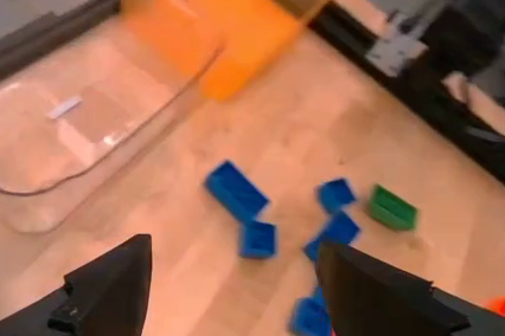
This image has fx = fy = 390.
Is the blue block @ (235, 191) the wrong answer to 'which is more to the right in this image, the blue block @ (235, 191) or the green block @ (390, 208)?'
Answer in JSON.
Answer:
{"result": "yes"}
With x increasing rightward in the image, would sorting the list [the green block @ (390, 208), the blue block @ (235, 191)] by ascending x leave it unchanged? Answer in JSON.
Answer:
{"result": "no"}
